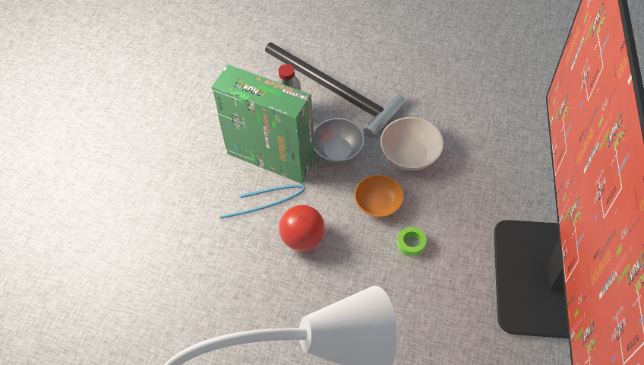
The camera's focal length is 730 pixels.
Report the point-to-point distance between the monitor @ 585,203 and the bowl @ 378,195.
Answer:
Around 1.4 ft.
How far does the box @ 265,122 sit from the surface at 280,103?
Answer:
Around 0.2 ft.
Which one's further back, the monitor @ 585,203 or the bowl @ 378,195?
Answer:
The bowl.
distance camera the box @ 265,122
Answer:
Around 4.3 ft.
What is the distance between the camera and the surface at 506,287?
Answer:
Around 4.2 ft.
Please tell me the depth of the surface at 294,357 as seen from the camera.
Answer:
Around 4.0 ft.
Compute the depth of the surface at 535,216 in camera coordinates.
Answer:
Around 4.5 ft.
What's the z-distance of the surface at 420,160 from the camera?
Answer:
Around 4.7 ft.
